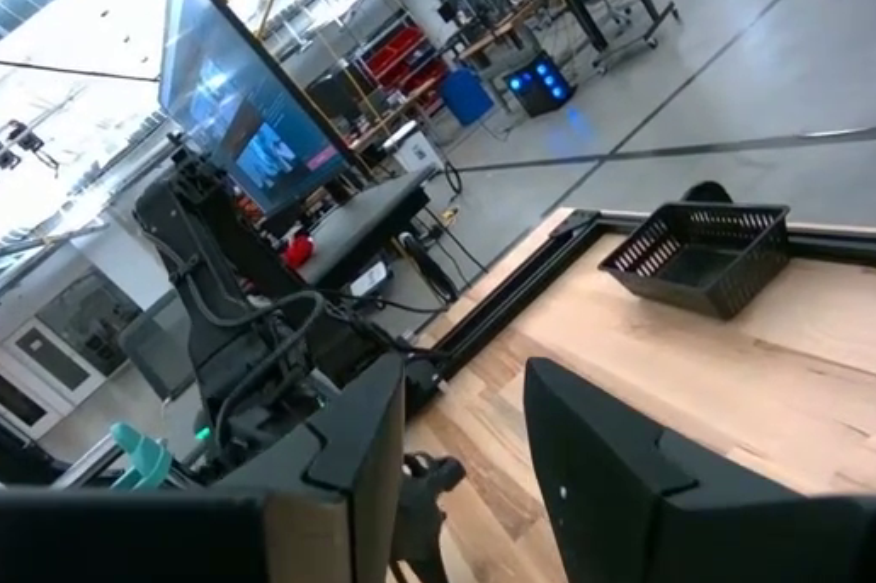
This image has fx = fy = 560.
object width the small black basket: 163 millimetres
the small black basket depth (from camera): 586 millimetres
